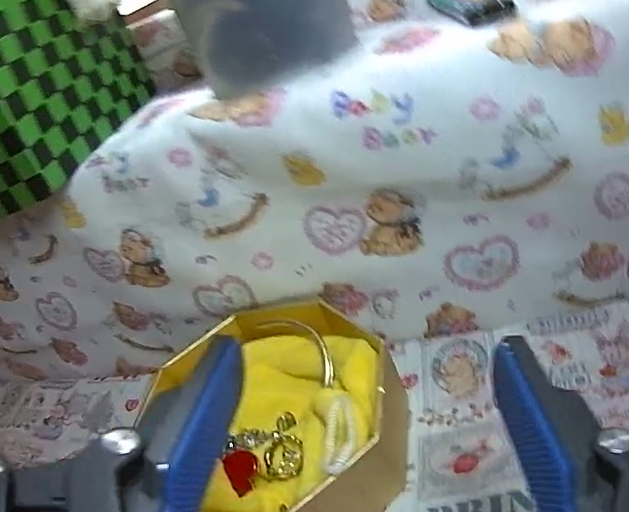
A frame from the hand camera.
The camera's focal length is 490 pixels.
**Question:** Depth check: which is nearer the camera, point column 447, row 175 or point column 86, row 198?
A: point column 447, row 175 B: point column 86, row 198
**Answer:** A: point column 447, row 175

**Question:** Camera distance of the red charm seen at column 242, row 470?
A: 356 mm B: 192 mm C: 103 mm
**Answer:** B: 192 mm

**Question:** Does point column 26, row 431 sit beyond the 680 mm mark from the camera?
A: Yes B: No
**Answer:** B: No

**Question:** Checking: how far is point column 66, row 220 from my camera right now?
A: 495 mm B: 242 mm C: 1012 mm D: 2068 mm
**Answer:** B: 242 mm

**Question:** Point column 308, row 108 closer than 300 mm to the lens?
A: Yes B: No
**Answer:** A: Yes

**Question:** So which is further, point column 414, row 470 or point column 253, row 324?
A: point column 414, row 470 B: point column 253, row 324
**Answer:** B: point column 253, row 324

